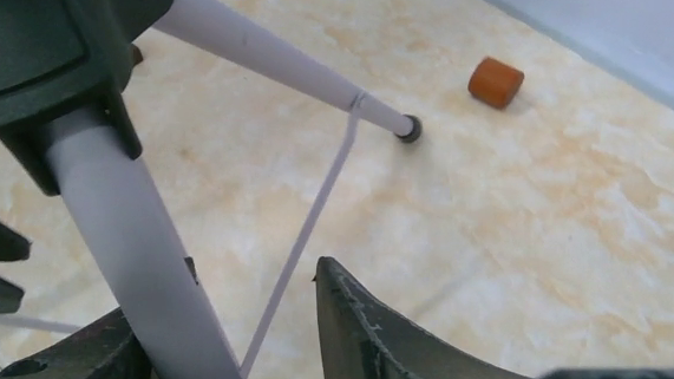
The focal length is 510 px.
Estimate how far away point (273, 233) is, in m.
0.345
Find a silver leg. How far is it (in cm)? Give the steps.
Pixel: (109, 190)
Endpoints: (128, 321), (198, 286)
Size in pixels = √((198 - 128)² + (321 - 286)²) = 78 px
Real size ≈ 1.3 cm
Depth = focal length × real size / size in pixels = 510 × 1.3 / 78 = 8.5 cm
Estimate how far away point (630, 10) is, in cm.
39.7
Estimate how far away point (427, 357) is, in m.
0.080
